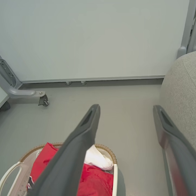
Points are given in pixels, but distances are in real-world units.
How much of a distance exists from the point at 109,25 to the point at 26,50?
18.71 inches

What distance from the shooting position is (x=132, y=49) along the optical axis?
0.648 metres

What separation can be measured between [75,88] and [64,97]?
9.3 centimetres

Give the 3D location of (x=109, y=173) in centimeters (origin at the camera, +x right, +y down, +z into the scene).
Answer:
(3.5, 22.4, 39.7)

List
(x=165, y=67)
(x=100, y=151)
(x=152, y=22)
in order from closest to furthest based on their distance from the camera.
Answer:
(x=100, y=151) < (x=152, y=22) < (x=165, y=67)

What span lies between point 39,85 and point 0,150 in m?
0.481

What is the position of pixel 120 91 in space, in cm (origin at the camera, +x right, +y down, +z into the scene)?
(13.2, -3.7, 79.1)

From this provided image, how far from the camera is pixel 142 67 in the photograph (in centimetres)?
70.5

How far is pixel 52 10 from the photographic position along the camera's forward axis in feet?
1.976

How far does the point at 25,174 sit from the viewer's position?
17.38 inches

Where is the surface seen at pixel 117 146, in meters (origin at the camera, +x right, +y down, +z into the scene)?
(0.083, 0.207, 0.562)

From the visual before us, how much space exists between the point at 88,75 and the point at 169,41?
1.556 ft

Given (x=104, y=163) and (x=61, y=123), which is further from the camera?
(x=61, y=123)

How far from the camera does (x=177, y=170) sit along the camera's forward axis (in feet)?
0.191

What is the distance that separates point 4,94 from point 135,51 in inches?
30.29

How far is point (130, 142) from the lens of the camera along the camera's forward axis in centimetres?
55.7

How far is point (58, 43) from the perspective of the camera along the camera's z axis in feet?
2.335

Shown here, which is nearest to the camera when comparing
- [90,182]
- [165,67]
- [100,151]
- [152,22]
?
[90,182]

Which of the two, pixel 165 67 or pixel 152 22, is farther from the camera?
pixel 165 67

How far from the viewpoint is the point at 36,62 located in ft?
2.715

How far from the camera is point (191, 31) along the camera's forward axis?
21.09 inches

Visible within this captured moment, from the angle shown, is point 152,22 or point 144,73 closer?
point 152,22

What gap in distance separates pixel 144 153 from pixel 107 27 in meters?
0.566
